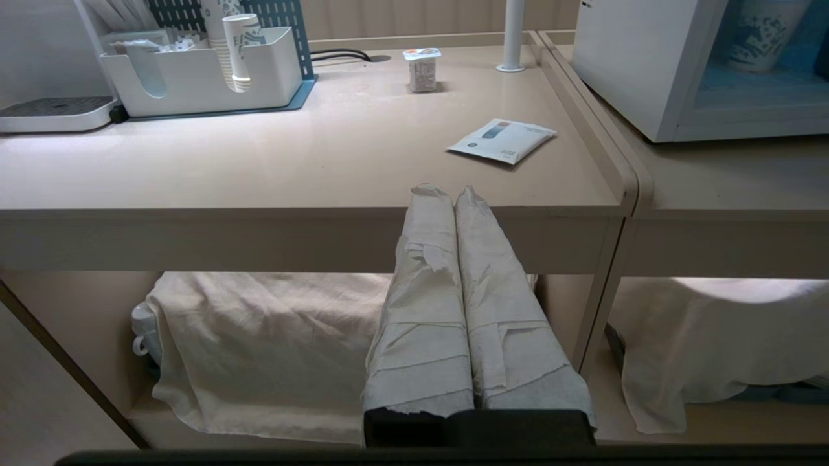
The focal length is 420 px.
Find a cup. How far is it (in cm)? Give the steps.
Location: (423, 69)
Edges: (421, 49), (425, 92)
Apparent span = sqrt((425 - 421)^2 + (92 - 49)^2) = 43 px
Actual span ≈ 7.1 cm
Distance from the camera = focal length * actual span / apparent span = 420 * 7.1 / 43 = 69.3 cm
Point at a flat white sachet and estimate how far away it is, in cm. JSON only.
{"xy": [502, 140], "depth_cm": 54.7}
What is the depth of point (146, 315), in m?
0.79
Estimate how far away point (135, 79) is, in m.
0.67
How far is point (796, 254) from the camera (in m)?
0.45
